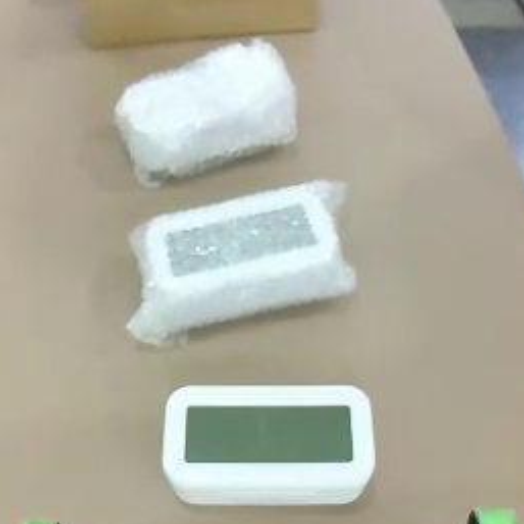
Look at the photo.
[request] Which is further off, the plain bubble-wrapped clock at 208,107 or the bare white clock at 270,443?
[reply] The plain bubble-wrapped clock
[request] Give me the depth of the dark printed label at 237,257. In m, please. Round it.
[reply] About 0.53 metres
